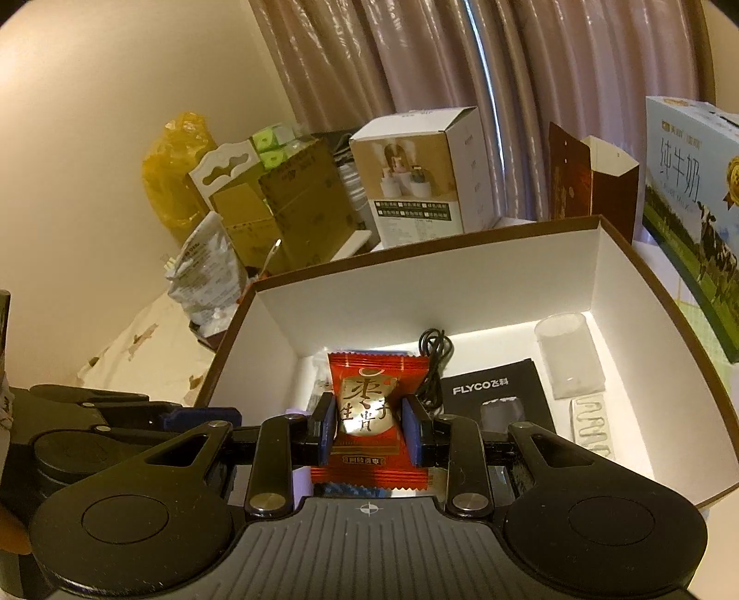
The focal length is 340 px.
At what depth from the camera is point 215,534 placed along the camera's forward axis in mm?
45

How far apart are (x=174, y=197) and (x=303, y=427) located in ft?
4.649

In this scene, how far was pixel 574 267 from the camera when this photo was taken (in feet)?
0.929

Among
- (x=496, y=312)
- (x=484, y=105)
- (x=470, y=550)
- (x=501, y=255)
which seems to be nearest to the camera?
(x=470, y=550)

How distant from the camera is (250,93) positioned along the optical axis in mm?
1420

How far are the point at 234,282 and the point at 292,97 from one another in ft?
3.650

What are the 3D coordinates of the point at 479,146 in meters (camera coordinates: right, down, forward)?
(0.149, -0.232, 0.407)

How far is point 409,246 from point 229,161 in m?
1.243

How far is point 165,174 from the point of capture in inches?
43.44

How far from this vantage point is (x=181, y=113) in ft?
3.703

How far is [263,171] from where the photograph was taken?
122.4cm

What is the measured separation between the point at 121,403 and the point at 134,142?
1.495m

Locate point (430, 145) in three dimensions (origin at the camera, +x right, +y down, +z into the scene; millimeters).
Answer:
(67, -192, 343)

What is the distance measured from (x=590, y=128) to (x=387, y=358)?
4.025 ft

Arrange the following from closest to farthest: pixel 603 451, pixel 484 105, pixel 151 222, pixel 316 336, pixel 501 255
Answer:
pixel 603 451, pixel 501 255, pixel 316 336, pixel 484 105, pixel 151 222

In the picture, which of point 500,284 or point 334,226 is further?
point 334,226

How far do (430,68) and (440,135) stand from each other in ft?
3.556

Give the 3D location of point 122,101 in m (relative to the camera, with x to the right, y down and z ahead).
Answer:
(-1.048, -0.924, 0.961)

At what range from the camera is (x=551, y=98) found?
872mm

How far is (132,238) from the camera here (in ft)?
4.036

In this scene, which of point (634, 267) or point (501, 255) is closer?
point (634, 267)

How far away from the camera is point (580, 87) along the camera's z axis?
2.576 ft

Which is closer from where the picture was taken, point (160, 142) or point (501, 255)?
point (501, 255)
